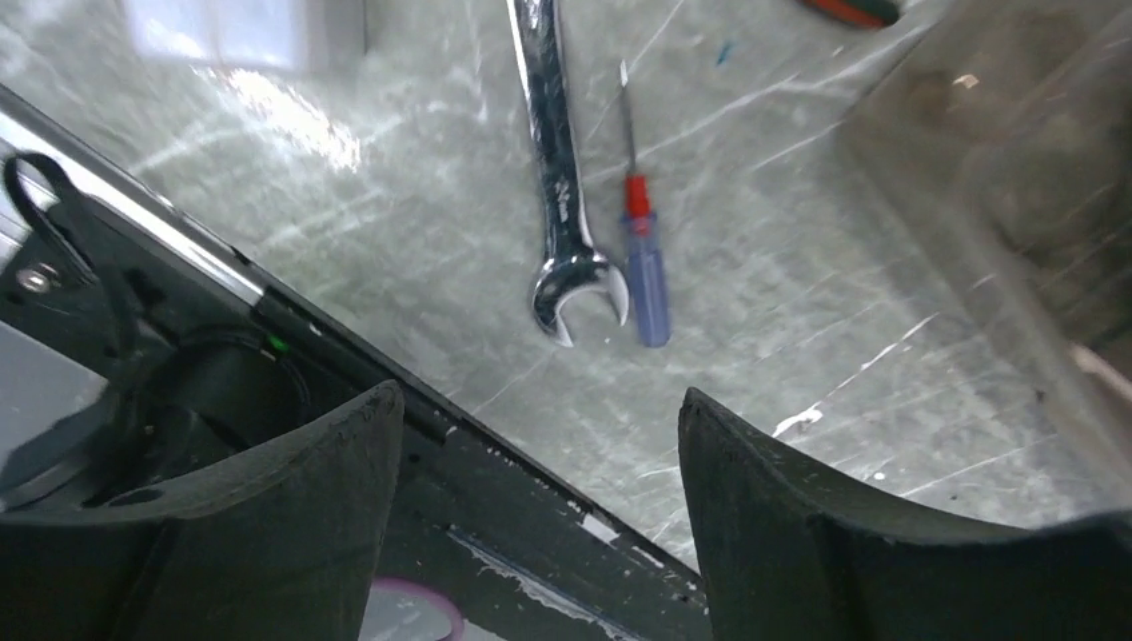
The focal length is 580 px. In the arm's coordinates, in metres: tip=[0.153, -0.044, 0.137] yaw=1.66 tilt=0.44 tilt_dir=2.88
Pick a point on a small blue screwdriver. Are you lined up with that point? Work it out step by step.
Small blue screwdriver: at (642, 247)
Going straight down, the gripper lands at: (506, 233)
Offset right in the image ≈ 0.061 m
Offset up in the image ≈ -0.005 m
Image right, in the arm's axes = (cos(yaw), sin(yaw)) = (cos(1.66), sin(1.66)) = (-0.089, 0.996)
Image up, in the arm's axes = (-sin(yaw), cos(yaw)) = (-0.996, -0.089)
Move = offset right × image right + offset up × image up = 0.061 × (-0.089, 0.996) + (-0.005) × (-0.996, -0.089) = (0.000, 0.061) m
New position = tip + move = (0.153, -0.044) + (0.000, 0.061) = (0.153, 0.017) m
Distance to move = √(0.000² + 0.061²) = 0.061 m
Lined up (within 0.02 m)? 0.061 ≥ 0.02, so no
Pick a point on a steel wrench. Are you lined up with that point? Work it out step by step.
Steel wrench: at (561, 174)
Going straight down, the gripper lands at: (506, 233)
Offset right in the image ≈ 0.024 m
Offset up in the image ≈ 0.028 m
Image right, in the arm's axes = (cos(yaw), sin(yaw)) = (cos(1.66), sin(1.66)) = (-0.089, 0.996)
Image up, in the arm's axes = (-sin(yaw), cos(yaw)) = (-0.996, -0.089)
Move = offset right × image right + offset up × image up = 0.024 × (-0.089, 0.996) + 0.028 × (-0.996, -0.089) = (-0.030, 0.021) m
New position = tip + move = (0.153, -0.044) + (-0.030, 0.021) = (0.123, -0.023) m
Distance to move = √((-0.030)² + 0.021²) = 0.037 m
Lined up (within 0.02 m)? 0.037 ≥ 0.02, so no
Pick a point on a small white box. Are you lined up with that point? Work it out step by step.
Small white box: at (239, 28)
Going straight down, the gripper lands at: (506, 233)
Offset right in the image ≈ -0.071 m
Offset up in the image ≈ 0.084 m
Image right, in the arm's axes = (cos(yaw), sin(yaw)) = (cos(1.66), sin(1.66)) = (-0.089, 0.996)
Image up, in the arm's axes = (-sin(yaw), cos(yaw)) = (-0.996, -0.089)
Move = offset right × image right + offset up × image up = -0.071 × (-0.089, 0.996) + 0.084 × (-0.996, -0.089) = (-0.077, -0.078) m
New position = tip + move = (0.153, -0.044) + (-0.077, -0.078) = (0.076, -0.122) m
Distance to move = √((-0.077)² + (-0.078)²) = 0.110 m
Lined up (within 0.02 m)? 0.110 ≥ 0.02, so no
